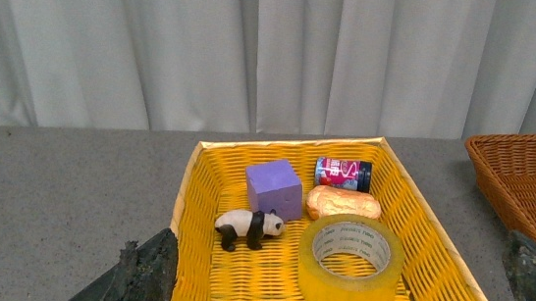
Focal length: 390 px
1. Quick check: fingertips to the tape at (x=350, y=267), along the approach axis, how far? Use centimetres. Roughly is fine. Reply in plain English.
For the fingertips to be even with the tape at (x=350, y=267), the arm must advance 26 cm.
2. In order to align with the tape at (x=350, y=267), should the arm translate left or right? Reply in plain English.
To center on the tape at (x=350, y=267), the arm must translate right.
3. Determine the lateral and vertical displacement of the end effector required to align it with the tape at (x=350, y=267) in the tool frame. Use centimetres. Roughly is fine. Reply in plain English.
The alignment correction needed for the tape at (x=350, y=267) in the gripper's frame is 5 cm right and 25 cm down.
